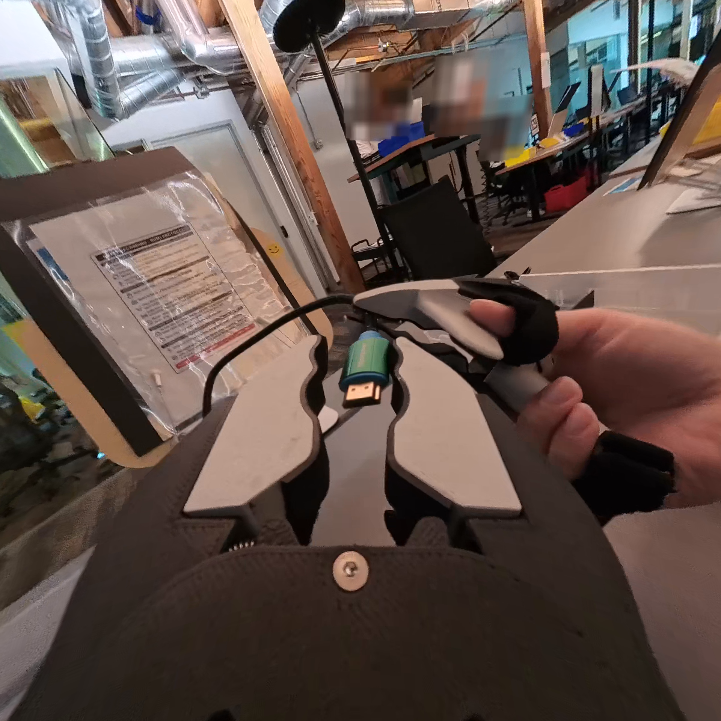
By my estimate, the point at x=130, y=298 is 388 mm from the camera.
From the viewpoint of this photo, the point at x=111, y=82 is 2257 mm away.
Measured from the camera, the point at x=386, y=278 sits behind the point at x=47, y=630 by 2381 mm.
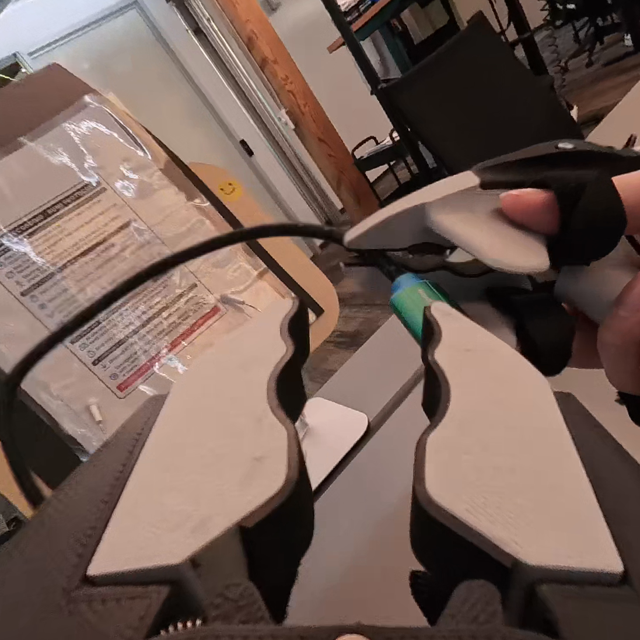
By my estimate, the point at x=540, y=0 is 4510 mm from the camera.
From the viewpoint of this photo, the point at x=188, y=371 is 102 mm away.
Measured from the camera, the point at x=231, y=169 sits behind the point at x=126, y=331 by 3792 mm.
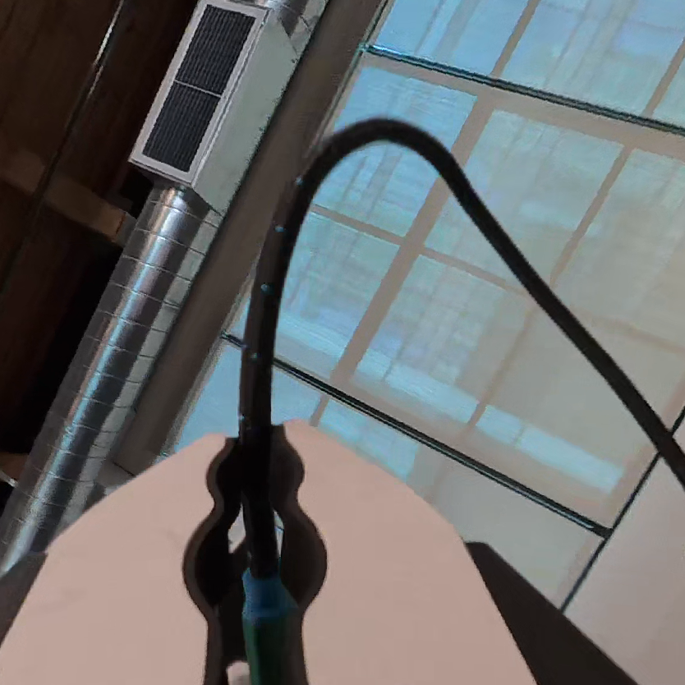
By my estimate, the point at x=227, y=365 is 3465 mm from the camera.
From the viewpoint of this photo, the point at x=542, y=324 is 3044 mm away.
